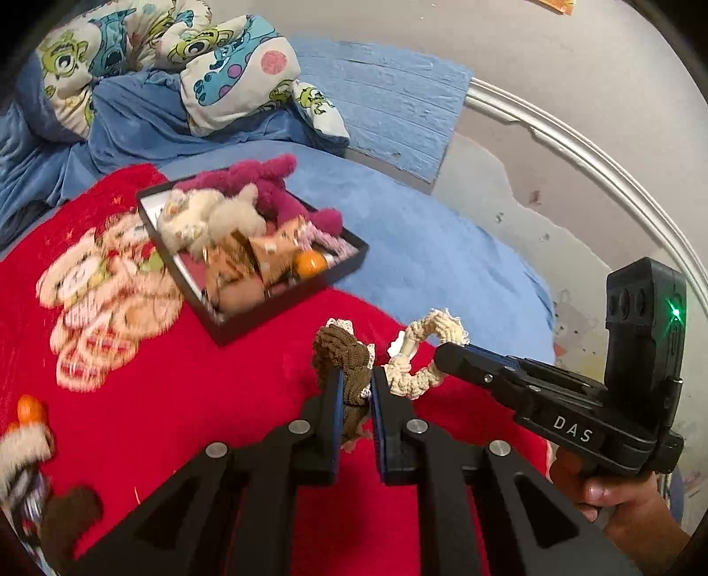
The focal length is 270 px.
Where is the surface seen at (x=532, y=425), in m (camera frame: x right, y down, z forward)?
(0.083, 0.057, 0.096)

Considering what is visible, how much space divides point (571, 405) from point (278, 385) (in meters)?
0.207

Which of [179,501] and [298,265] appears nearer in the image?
[179,501]

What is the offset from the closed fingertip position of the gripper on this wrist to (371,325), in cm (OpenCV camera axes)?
(1.7, -1.1, 14.9)

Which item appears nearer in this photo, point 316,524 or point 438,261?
point 316,524

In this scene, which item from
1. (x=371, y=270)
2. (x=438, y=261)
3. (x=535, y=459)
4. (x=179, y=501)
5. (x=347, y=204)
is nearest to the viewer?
(x=179, y=501)

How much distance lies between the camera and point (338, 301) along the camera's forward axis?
0.295 m

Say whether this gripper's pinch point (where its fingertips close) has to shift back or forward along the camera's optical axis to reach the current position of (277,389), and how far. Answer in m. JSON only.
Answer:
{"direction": "forward", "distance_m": 0.080}

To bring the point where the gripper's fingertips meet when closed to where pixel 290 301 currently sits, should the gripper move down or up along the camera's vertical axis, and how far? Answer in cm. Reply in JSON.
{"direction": "up", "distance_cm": 3.5}

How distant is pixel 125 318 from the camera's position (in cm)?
20.7

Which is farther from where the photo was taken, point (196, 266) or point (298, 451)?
point (196, 266)

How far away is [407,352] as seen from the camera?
18.0cm

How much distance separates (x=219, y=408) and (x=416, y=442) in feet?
0.569

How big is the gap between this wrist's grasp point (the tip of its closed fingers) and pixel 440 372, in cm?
6.9

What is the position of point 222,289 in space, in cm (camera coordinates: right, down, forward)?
(-12.1, -1.2, 22.7)

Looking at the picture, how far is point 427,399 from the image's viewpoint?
236mm

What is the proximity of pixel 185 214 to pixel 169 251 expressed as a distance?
0.057 m

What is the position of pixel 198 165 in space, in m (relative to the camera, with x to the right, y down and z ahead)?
(-0.365, -0.319, 0.499)

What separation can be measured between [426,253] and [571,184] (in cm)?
52.2

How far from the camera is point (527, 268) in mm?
490

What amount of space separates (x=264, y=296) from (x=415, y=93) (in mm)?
746

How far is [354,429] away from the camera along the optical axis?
11.7 cm

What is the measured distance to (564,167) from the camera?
1.595 ft

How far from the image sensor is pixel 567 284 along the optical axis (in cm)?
62.6

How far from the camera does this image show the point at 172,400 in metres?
0.175

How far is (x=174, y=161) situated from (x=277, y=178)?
0.445 meters

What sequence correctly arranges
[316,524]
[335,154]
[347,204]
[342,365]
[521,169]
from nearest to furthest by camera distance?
[342,365]
[316,524]
[347,204]
[521,169]
[335,154]
